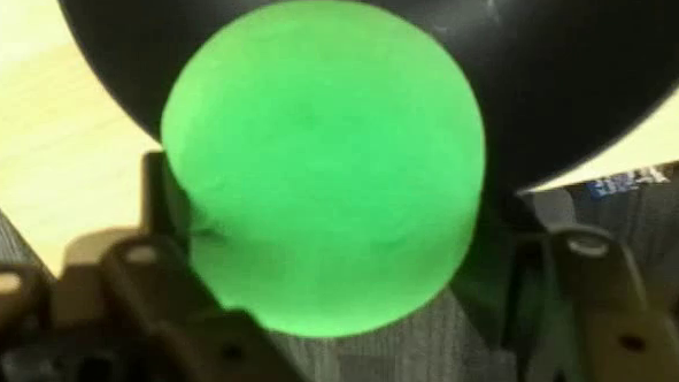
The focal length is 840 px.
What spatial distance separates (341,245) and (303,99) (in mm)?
26

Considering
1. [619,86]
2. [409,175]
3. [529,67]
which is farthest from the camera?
[529,67]

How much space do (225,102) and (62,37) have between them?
18.2 centimetres

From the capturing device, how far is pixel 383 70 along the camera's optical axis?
0.146 m

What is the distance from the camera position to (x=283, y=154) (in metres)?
0.145

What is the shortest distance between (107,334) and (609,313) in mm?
66

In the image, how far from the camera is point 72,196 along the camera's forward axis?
1.167 feet

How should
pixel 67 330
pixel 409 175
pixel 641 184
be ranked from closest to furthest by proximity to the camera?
pixel 67 330 → pixel 409 175 → pixel 641 184

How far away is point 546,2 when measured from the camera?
26.8 cm

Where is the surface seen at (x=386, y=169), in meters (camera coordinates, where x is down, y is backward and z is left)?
(-0.004, -0.146, -0.007)

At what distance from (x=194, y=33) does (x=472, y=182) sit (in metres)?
0.138

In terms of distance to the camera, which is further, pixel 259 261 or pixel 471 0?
pixel 471 0

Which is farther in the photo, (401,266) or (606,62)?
(606,62)

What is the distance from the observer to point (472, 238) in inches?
6.24

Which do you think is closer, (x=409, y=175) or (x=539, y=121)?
(x=409, y=175)

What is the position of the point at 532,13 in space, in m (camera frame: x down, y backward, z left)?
(-0.055, -0.271, -0.058)

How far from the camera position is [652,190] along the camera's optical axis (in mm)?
1415

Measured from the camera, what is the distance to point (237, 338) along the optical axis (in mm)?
98

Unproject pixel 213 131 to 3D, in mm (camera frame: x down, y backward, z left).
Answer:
(-11, -148, 23)

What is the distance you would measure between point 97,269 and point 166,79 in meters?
0.131

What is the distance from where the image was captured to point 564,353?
10.9 cm

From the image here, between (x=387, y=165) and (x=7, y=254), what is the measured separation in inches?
64.95

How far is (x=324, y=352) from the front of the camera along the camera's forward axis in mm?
1750
